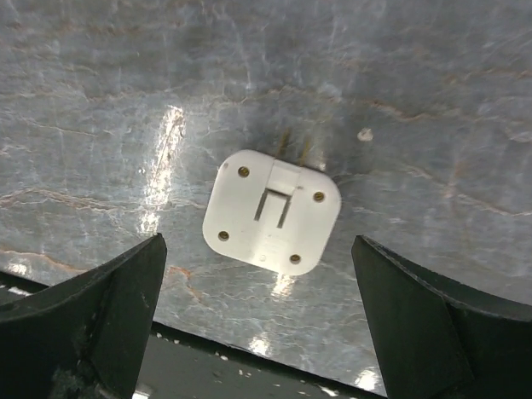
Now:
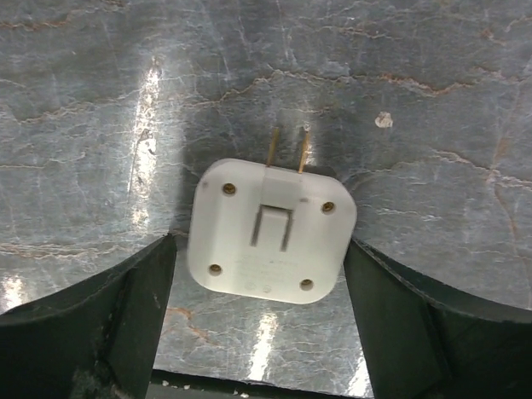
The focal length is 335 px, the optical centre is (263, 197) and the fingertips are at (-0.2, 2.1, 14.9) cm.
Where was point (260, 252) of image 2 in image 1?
[261, 226]
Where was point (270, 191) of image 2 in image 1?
[275, 178]
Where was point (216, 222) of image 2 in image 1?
[230, 196]
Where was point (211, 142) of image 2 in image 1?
[229, 134]
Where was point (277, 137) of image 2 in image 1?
[286, 136]
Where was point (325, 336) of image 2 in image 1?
[299, 312]
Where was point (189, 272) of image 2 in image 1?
[202, 235]
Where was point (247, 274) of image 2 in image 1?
[249, 243]
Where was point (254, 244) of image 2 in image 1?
[257, 219]
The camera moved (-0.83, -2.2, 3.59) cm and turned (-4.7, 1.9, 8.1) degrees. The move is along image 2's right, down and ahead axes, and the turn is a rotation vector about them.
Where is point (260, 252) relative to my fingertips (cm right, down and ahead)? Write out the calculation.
In image 1: (261, 226)
Lens distortion: small
With the camera's turn undone = (261, 226) rotated by (4.7, -1.9, -8.1) degrees = (252, 199)
Parallax in y = 199 - 252 = -53 px
Pixels from centre = 199 - 197 = 2 px
Depth = (focal length × move down - pixels from centre × move ahead) / parallax = (335 × (-2.2) - 2 × 3.59) / (-53) = (-737 - 7.18) / (-53) = -744.18 / (-53) = 14.0 cm
Right of the camera = (x - centre x) × depth / focal length = (260 - 263) × 14.0 / 335 = -0.1 cm
Down from the camera = (y - centre y) × depth / focal length = (252 - 197) × 14.0 / 335 = 2.3 cm
From the fingertips = (right, down, depth) - fingertips = (-0.1, 2.3, 14.0) - (-0.2, 2.1, 14.9) = (0.1, 0.2, -0.9) cm
Is that point where the fingertips would close? yes
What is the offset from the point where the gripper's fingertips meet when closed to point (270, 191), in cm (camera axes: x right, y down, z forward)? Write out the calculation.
In image 1: (275, 178)
Lens distortion: small
With the camera's turn undone = (275, 178) rotated by (4.7, -1.9, -8.1) degrees = (259, 150)
Parallax in y = 150 - 191 = -41 px
Pixels from centre = 150 - 197 = -47 px
Depth = (focal length × move down - pixels from centre × move ahead) / parallax = (335 × (-2.2) - (-47) × 3.59) / (-41) = (-737 - (-168.73)) / (-41) = -568.27 / (-41) = 13.9 cm
Right of the camera = (x - centre x) × depth / focal length = (270 - 263) × 13.9 / 335 = 0.3 cm
Down from the camera = (y - centre y) × depth / focal length = (191 - 197) × 13.9 / 335 = -0.2 cm
From the fingertips = (right, down, depth) - fingertips = (0.3, -0.2, 13.9) - (-0.2, 2.1, 14.9) = (0.5, -2.3, -1.0) cm
Is that point where the fingertips would close? no
